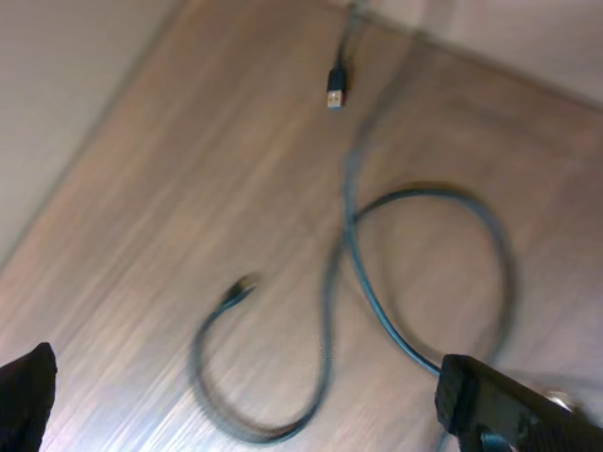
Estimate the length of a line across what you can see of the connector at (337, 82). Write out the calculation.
Actual size ≈ 4.0 cm
Edge pixels: (337, 63), (337, 108)
Size in pixels = 108 - 63 = 45 px
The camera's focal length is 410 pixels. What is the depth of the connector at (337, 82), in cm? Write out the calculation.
Distance = focal length × actual size / size in pixels = 410 × 4.0 / 45 = 36.4 cm
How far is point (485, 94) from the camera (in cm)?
30.2
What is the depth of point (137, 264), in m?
0.382
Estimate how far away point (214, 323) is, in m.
0.344
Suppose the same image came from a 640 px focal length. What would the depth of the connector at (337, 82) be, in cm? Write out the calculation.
Distance = focal length × actual size / size in pixels = 640 × 4.0 / 45 = 56.9 cm
